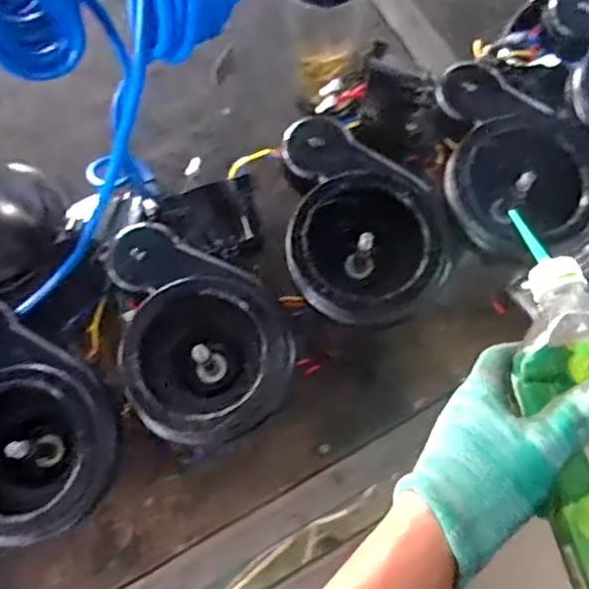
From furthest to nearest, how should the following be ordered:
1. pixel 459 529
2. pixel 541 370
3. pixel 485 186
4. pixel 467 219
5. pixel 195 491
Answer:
1. pixel 195 491
2. pixel 485 186
3. pixel 467 219
4. pixel 541 370
5. pixel 459 529

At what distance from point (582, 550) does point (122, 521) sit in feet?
1.315

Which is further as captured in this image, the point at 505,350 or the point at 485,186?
the point at 485,186

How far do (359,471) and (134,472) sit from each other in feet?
0.697

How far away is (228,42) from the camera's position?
2.252 feet

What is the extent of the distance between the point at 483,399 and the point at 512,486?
0.056m

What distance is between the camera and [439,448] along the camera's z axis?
1.139 ft

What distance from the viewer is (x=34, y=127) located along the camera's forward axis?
0.698 m

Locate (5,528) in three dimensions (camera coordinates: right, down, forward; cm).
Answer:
(-18.4, 15.0, 39.8)

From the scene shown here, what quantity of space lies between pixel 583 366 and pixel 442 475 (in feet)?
0.345

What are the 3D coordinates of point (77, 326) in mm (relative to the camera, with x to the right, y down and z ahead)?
(-209, 31, 604)

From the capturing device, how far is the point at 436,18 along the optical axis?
73.8 cm

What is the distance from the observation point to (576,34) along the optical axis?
0.502 metres

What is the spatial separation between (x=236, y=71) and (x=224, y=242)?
9.51 inches

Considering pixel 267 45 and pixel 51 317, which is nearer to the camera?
pixel 51 317

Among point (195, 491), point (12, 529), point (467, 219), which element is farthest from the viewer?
point (195, 491)

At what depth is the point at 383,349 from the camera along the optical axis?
61.1 centimetres

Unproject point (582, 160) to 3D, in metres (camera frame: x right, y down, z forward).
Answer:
(0.214, -0.100, 0.460)

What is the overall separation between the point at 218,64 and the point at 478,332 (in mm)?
402

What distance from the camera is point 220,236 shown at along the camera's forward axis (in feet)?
1.865

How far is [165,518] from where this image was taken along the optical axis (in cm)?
57.0

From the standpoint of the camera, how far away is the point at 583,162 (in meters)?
0.460

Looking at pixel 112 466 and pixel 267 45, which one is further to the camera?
pixel 267 45
